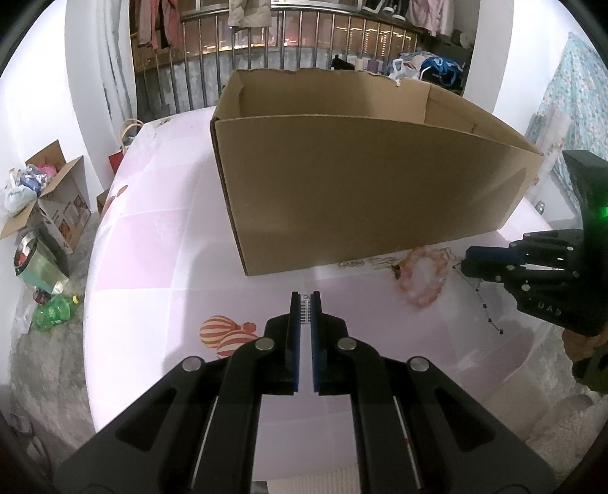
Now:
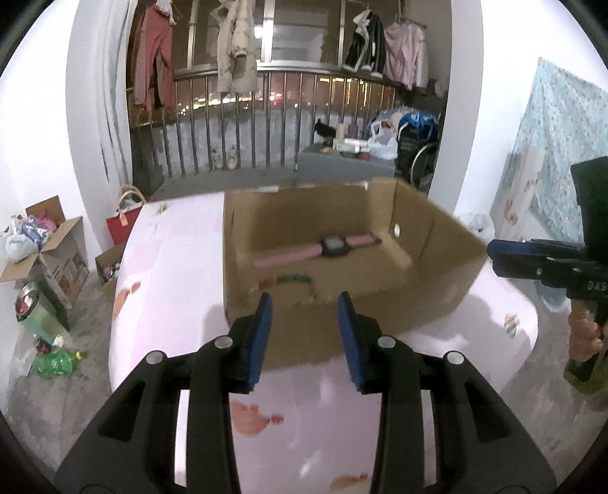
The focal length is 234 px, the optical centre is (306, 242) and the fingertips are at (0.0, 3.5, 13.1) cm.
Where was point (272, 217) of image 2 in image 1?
[289, 99]
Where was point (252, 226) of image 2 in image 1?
[266, 104]
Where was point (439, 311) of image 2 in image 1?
[480, 227]
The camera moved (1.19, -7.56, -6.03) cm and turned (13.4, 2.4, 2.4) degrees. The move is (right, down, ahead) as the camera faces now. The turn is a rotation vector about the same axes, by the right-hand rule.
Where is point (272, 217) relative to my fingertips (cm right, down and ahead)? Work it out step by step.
Match in image 1: (289, 99)
Lens distortion: too large to triangulate
Depth ≈ 34.9 cm
Right of the camera = (x − centre x) × depth / focal length = (272 − 306) × 34.9 / 234 = -5.1 cm
Down from the camera = (y − centre y) × depth / focal length = (217 − 242) × 34.9 / 234 = -3.7 cm
Offset = (right, down, depth) − fingertips = (-5.1, -3.7, 34.9) − (0.0, 3.5, 13.1) = (-5.1, -7.2, 21.8) cm
Between the fingers? no
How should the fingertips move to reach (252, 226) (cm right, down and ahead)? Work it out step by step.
Match in image 1: (266, 104)
Lens distortion: too large to triangulate
Depth ≈ 34.7 cm
Right of the camera ≈ -8.3 cm
Down from the camera ≈ -2.4 cm
Offset = (right, down, depth) − fingertips = (-8.3, -2.4, 34.7) − (0.0, 3.5, 13.1) = (-8.3, -5.9, 21.6) cm
Between the fingers? no
